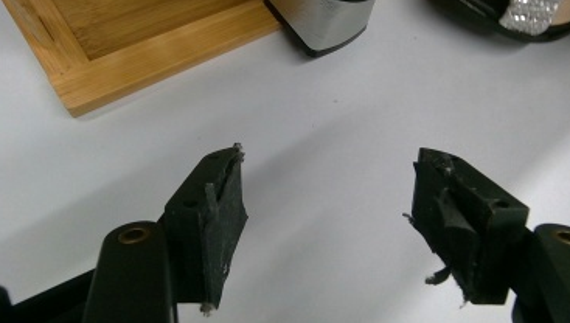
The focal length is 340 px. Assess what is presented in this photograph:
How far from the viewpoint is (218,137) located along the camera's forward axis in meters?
0.187

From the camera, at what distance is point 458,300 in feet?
0.625

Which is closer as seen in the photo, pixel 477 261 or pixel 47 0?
pixel 477 261

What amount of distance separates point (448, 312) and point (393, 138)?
0.106 m

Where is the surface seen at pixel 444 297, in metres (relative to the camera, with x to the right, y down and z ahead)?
(0.092, 0.078, 0.189)

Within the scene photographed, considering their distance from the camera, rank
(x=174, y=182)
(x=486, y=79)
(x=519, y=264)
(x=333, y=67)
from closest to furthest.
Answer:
(x=519, y=264), (x=174, y=182), (x=333, y=67), (x=486, y=79)

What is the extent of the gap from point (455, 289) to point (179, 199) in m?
0.182

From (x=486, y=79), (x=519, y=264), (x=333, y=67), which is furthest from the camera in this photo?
(x=486, y=79)

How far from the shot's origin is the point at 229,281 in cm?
16.8

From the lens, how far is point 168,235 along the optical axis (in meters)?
0.073

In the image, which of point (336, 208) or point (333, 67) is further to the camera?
point (333, 67)

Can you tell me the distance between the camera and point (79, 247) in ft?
0.521

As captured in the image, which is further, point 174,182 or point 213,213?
point 174,182

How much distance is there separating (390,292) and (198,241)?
0.146 meters

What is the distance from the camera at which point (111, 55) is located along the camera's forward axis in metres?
0.178

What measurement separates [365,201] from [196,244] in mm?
139

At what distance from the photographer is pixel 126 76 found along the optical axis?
0.177 meters

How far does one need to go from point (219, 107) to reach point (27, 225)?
10.5 centimetres

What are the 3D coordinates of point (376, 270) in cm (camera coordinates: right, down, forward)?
(5.1, 6.1, 18.5)

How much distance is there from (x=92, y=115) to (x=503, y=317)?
257 mm

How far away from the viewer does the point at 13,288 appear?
0.150m

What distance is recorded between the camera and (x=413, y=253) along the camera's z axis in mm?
192

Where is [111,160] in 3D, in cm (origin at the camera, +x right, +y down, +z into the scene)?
(-8.6, 0.0, 17.2)
